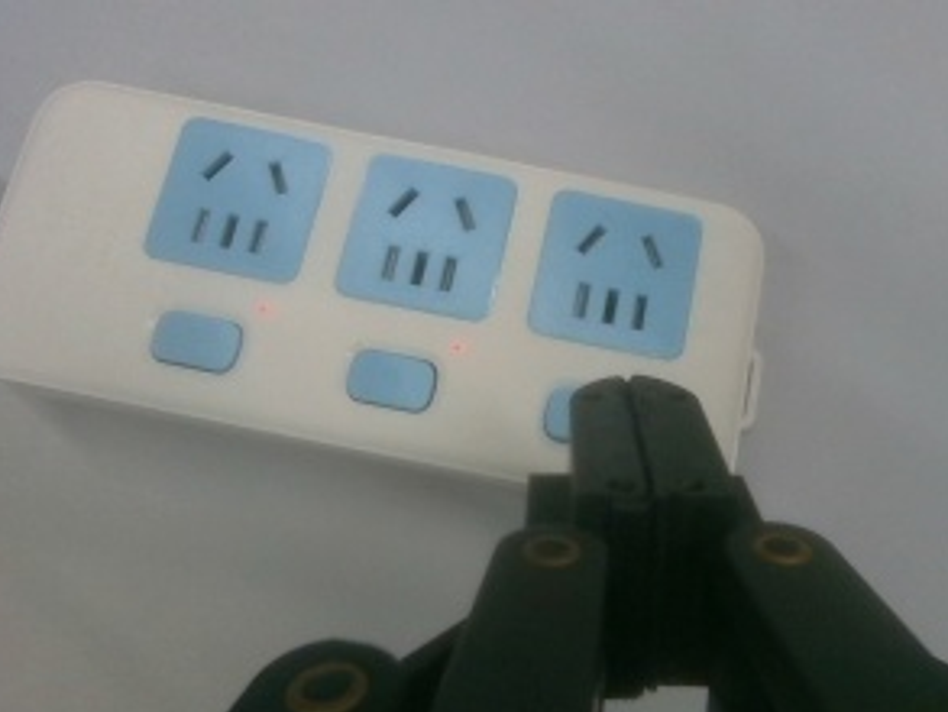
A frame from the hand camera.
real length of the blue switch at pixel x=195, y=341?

roughly 0.7 inches

